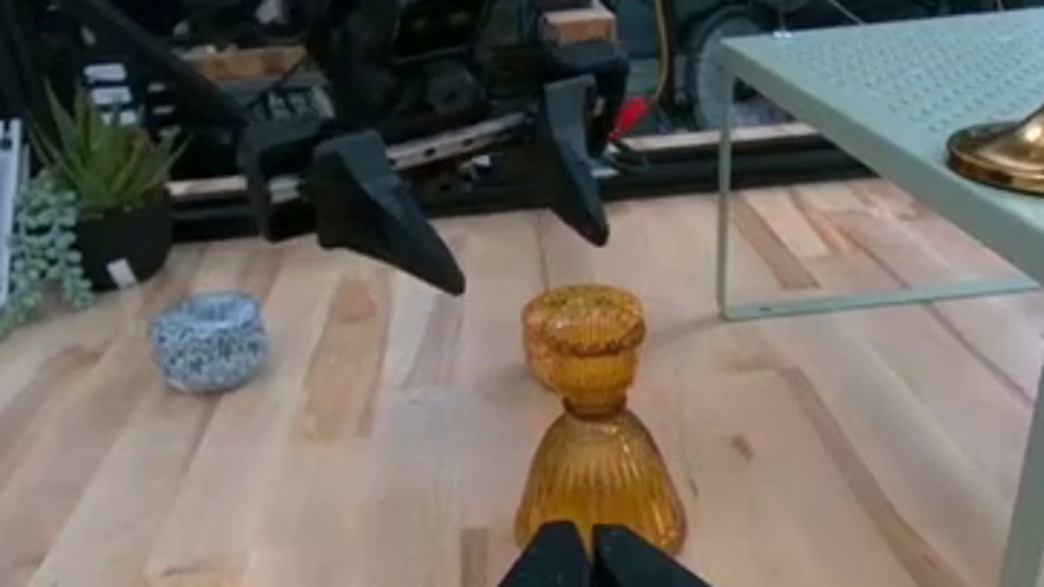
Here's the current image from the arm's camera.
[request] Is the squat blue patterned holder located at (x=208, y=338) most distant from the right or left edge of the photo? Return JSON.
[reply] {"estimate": "right"}
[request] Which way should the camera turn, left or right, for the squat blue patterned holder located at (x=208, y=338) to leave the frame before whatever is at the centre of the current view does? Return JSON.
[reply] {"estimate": "right"}
